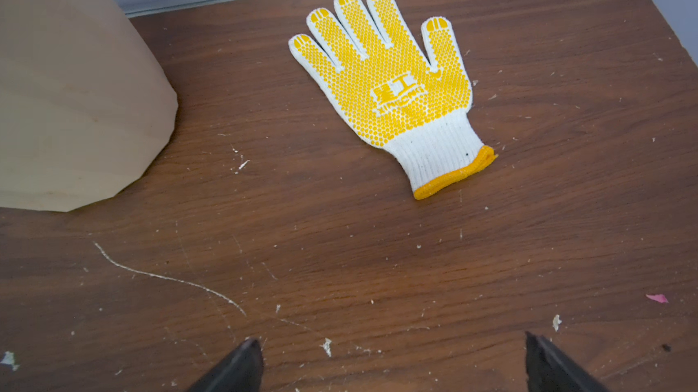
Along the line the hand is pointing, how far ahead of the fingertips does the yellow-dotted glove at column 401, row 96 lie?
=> 198 millimetres.
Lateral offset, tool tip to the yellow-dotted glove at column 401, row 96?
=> 13 millimetres right.
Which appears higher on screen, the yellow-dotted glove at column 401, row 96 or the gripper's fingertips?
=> The yellow-dotted glove at column 401, row 96.
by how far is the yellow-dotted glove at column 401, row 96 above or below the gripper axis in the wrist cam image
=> 55 millimetres up.
